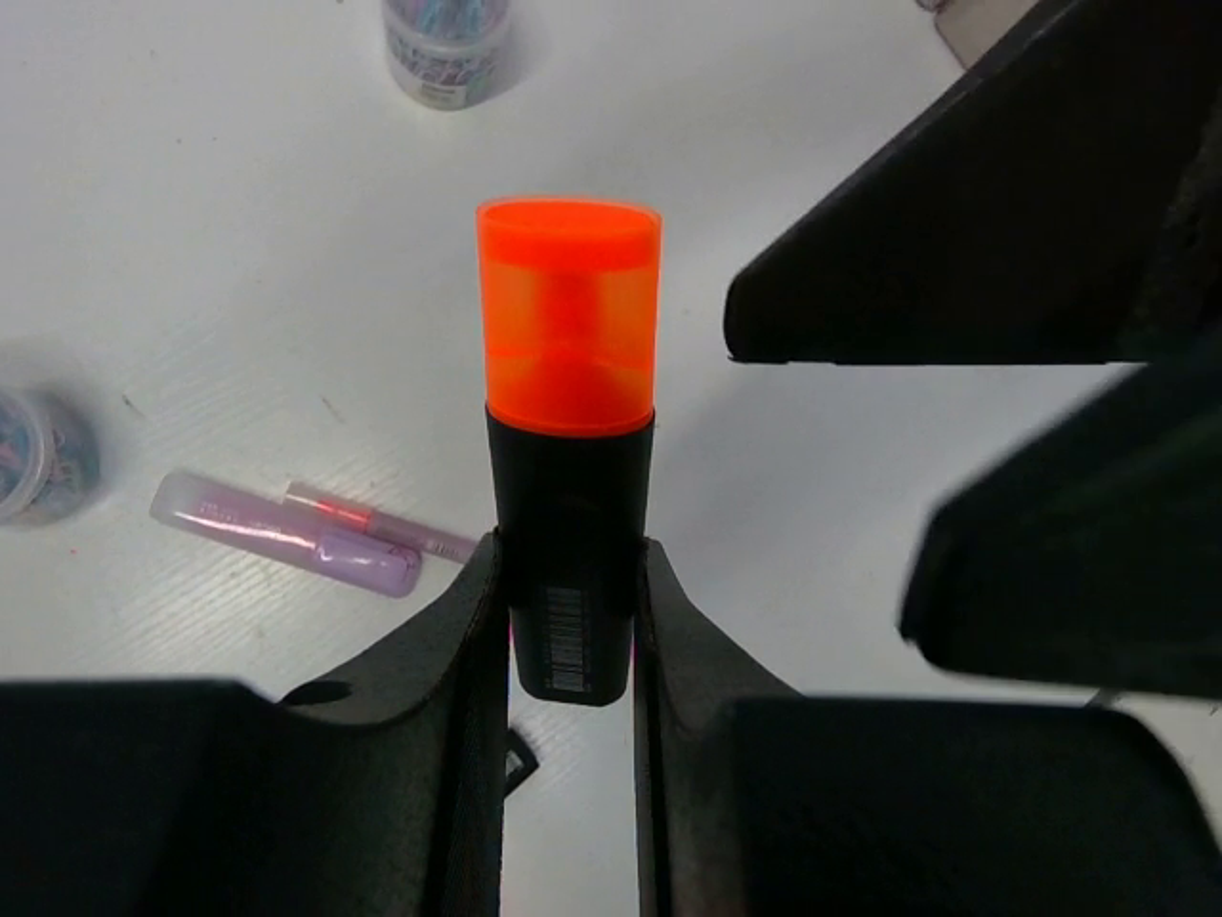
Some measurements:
1. Looking at this picture, how long is the magenta marker near (294, 535)? Round it.
12 centimetres
2. Let me know the depth of the grey-purple pen near (350, 514). Round it.
35 centimetres
